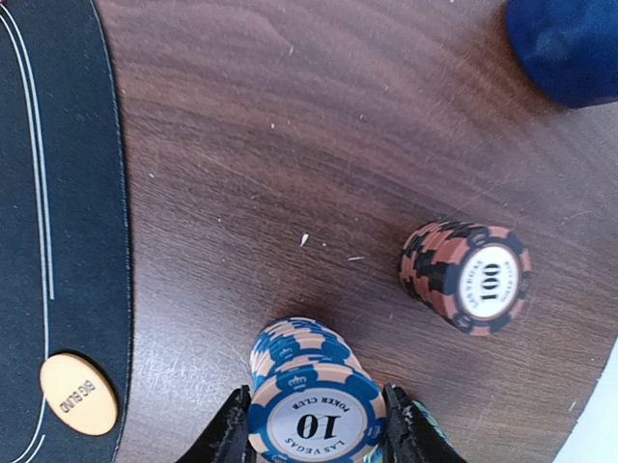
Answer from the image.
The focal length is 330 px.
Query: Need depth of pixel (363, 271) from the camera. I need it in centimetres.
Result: Approximately 13.9 cm
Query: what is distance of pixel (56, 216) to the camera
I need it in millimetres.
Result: Approximately 121 mm
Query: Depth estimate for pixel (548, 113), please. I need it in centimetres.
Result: Approximately 14.6 cm
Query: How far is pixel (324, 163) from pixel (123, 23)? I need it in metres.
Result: Approximately 0.125 m
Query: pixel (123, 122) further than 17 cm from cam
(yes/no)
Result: No
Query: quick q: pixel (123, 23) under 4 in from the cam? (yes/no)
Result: No
